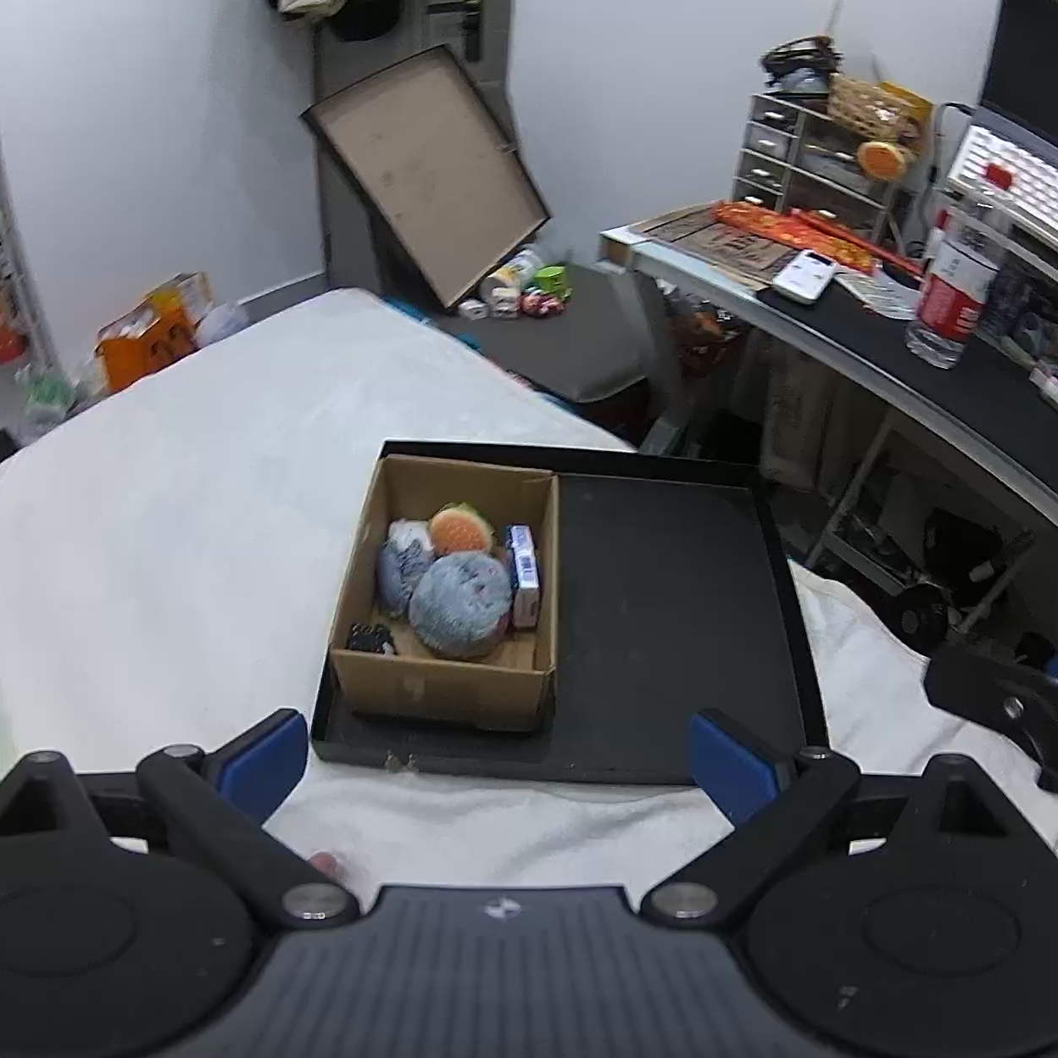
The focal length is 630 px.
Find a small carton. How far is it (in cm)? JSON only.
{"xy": [523, 573], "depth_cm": 50.3}
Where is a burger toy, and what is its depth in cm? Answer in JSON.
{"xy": [462, 531], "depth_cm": 54.6}
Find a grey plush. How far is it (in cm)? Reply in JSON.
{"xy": [462, 607], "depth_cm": 47.2}
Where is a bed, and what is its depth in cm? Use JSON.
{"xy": [153, 509], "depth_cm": 62.3}
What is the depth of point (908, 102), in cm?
52.3
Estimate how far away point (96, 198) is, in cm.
116.7
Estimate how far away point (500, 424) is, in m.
0.729
